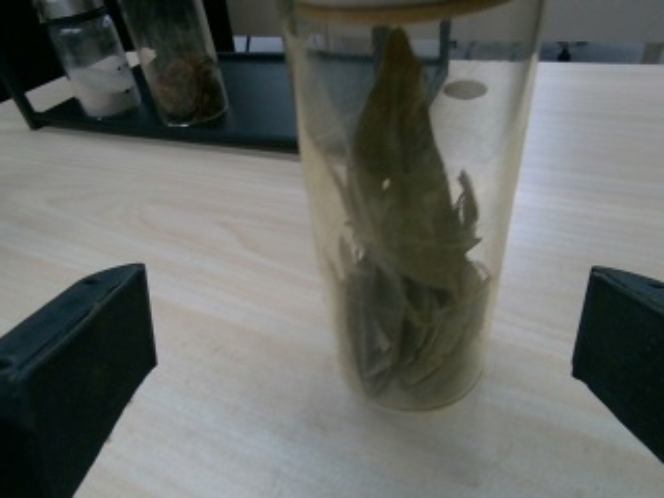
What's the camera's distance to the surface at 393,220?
about 12.6 centimeters
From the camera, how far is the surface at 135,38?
about 36.3 centimeters
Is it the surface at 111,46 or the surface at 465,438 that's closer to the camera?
the surface at 465,438
